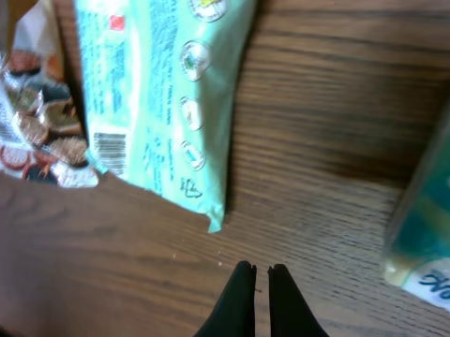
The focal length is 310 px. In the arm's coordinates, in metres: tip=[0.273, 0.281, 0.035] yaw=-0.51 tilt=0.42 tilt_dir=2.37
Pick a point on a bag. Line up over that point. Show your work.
Bag: at (28, 137)
Going straight down, the gripper lands at: (310, 218)
Gap right in the picture: about -0.146 m
Gap up in the picture: about 0.027 m
Picture right, in the arm's axes = (cos(yaw), sin(yaw)) = (cos(-0.51), sin(-0.51)) = (0.873, -0.488)
Picture up, in the arm's axes = (-sin(yaw), cos(yaw)) = (0.488, 0.873)
Move = gap right * picture right + gap up * picture up = -0.146 * (0.873, -0.488) + 0.027 * (0.488, 0.873) = (-0.114, 0.095) m
Target = tip + move = (0.273, 0.281) + (-0.114, 0.095) = (0.159, 0.376) m
Length of the move = sqrt((-0.114)^2 + 0.095^2) = 0.148 m
Lined up before the move (within 0.02 m)? 0.148 >= 0.02, so no
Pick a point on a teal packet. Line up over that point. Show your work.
Teal packet: at (162, 46)
Going straight down, the gripper lands at: (310, 218)
Gap right in the picture: about -0.048 m
Gap up in the picture: about 0.069 m
Picture right, in the arm's axes = (cos(yaw), sin(yaw)) = (cos(-0.51), sin(-0.51)) = (0.873, -0.488)
Picture up, in the arm's axes = (-sin(yaw), cos(yaw)) = (0.488, 0.873)
Move = gap right * picture right + gap up * picture up = -0.048 * (0.873, -0.488) + 0.069 * (0.488, 0.873) = (-0.008, 0.084) m
Target = tip + move = (0.273, 0.281) + (-0.008, 0.084) = (0.265, 0.365) m
Length of the move = sqrt((-0.008)^2 + 0.084^2) = 0.084 m
Lined up before the move (within 0.02 m)? 0.084 >= 0.02, so no
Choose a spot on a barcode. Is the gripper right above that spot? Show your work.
Barcode: at (110, 141)
Going straight down, the gripper lands at: (310, 218)
Gap right in the picture: about -0.090 m
Gap up in the picture: about 0.030 m
Picture right, in the arm's axes = (cos(yaw), sin(yaw)) = (cos(-0.51), sin(-0.51)) = (0.873, -0.488)
Picture up, in the arm's axes = (-sin(yaw), cos(yaw)) = (0.488, 0.873)
Move = gap right * picture right + gap up * picture up = -0.090 * (0.873, -0.488) + 0.030 * (0.488, 0.873) = (-0.064, 0.070) m
Target = tip + move = (0.273, 0.281) + (-0.064, 0.070) = (0.209, 0.351) m
Length of the move = sqrt((-0.064)^2 + 0.070^2) = 0.095 m
Lined up (within 0.02 m)? 0.095 >= 0.02, so no
